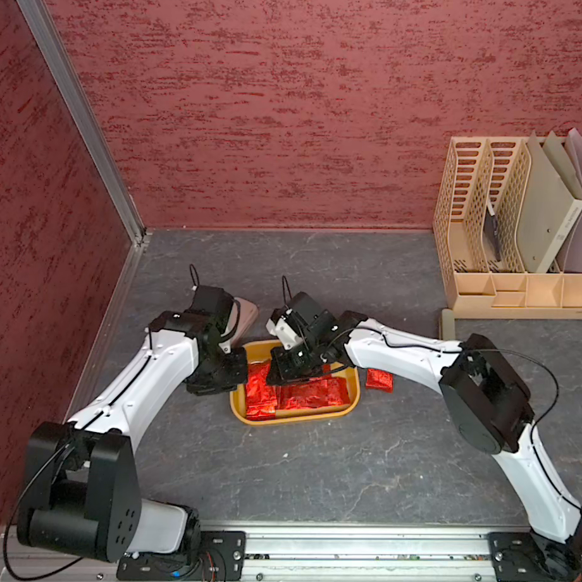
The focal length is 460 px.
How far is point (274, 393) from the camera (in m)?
0.908
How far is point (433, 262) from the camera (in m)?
1.176
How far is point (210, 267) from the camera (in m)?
1.159
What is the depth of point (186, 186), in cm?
116.2
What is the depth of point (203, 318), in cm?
63.8
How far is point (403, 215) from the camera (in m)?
1.240
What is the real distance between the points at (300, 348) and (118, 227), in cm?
68.7
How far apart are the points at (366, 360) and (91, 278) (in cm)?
72.7
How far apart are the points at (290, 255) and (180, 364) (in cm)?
63.5
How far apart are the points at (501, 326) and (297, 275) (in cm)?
50.1
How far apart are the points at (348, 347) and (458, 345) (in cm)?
16.8
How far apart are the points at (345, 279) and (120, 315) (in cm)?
54.3
